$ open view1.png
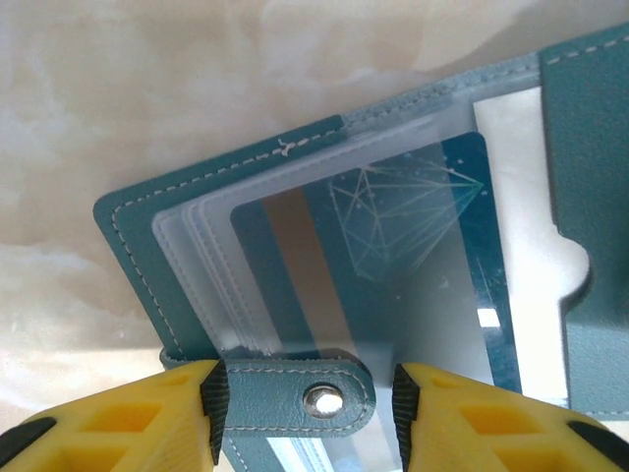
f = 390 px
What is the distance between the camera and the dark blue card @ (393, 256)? It's about 8.5 cm away.
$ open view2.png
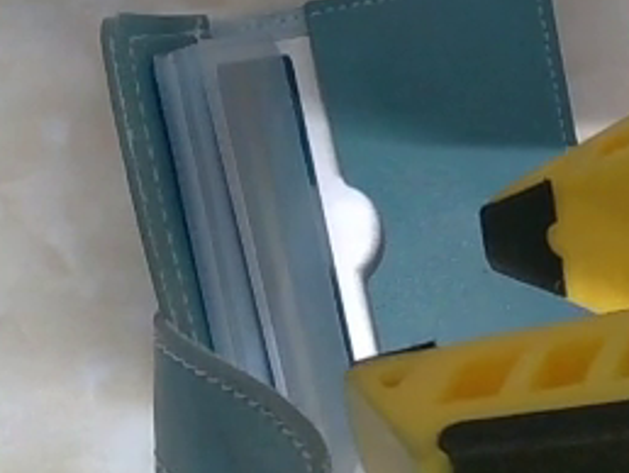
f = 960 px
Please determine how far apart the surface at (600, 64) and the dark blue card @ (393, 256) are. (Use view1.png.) approx 5.4 cm
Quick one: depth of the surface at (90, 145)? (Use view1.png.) The camera is 8.4 cm from the surface at (90, 145).
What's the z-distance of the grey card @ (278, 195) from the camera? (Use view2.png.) Maybe 20.7 cm.
